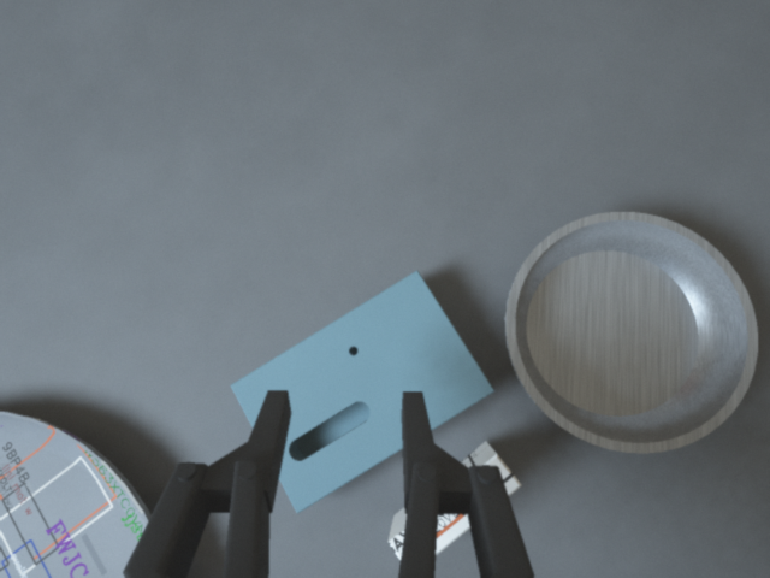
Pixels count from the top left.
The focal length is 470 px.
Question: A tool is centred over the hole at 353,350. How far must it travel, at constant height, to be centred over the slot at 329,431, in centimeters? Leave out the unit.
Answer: 3.5

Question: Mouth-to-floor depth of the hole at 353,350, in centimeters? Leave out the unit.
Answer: 0.7

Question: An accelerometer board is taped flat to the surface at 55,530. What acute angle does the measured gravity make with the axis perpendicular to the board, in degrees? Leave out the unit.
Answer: 0

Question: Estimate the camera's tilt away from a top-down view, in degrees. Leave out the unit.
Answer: 11

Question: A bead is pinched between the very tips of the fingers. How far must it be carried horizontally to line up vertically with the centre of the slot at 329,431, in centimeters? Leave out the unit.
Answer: 2.2

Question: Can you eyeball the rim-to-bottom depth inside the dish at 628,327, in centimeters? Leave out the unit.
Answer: 1.9

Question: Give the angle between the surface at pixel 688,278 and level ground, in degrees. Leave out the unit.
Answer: 53

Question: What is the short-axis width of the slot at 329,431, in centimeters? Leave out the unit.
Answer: 0.9

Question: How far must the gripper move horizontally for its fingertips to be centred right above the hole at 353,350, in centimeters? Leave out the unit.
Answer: 1.9

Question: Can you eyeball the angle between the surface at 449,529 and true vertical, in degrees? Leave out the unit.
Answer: 90

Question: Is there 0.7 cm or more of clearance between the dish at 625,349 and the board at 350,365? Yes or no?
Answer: Yes.

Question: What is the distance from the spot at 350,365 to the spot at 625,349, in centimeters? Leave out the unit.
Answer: 12.0

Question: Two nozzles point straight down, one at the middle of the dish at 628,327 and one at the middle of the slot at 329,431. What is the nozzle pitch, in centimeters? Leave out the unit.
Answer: 12.9

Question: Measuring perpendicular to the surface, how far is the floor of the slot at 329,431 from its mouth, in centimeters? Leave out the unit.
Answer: 1.4

